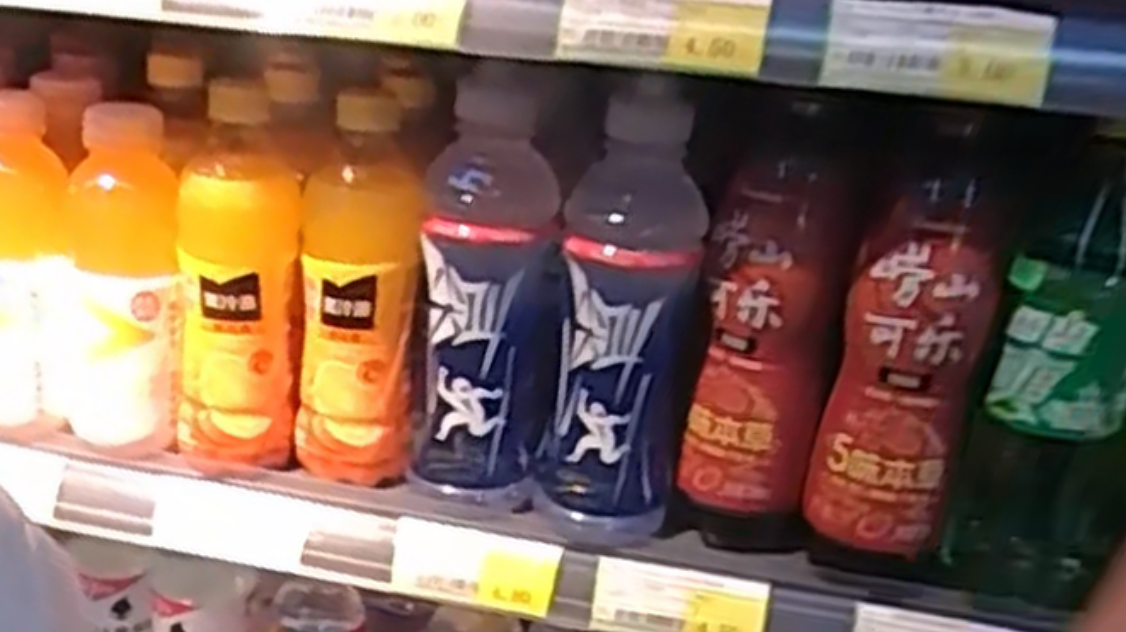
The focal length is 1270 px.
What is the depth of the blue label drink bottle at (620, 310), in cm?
64.4
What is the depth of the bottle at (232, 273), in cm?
67.5
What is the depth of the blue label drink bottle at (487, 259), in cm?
66.4
